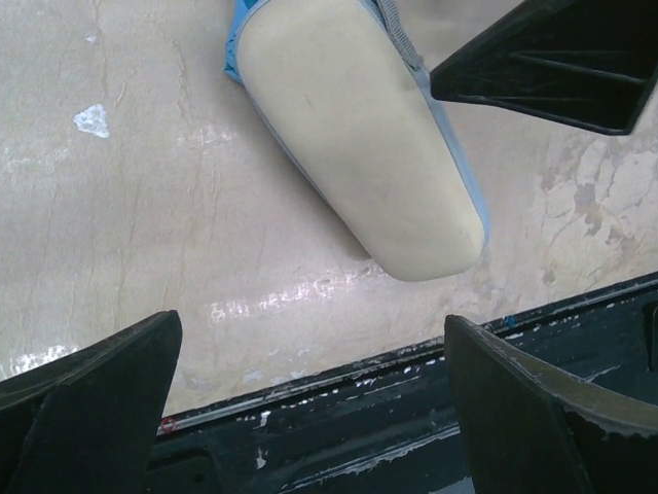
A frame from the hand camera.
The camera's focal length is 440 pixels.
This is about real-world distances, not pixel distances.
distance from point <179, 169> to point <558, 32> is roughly 19.9 centimetres
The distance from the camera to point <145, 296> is 26.1 centimetres.
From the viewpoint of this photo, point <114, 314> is 25.7 centimetres away.
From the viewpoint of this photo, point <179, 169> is 25.7 centimetres away.
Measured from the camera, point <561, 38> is 15.8 centimetres away.
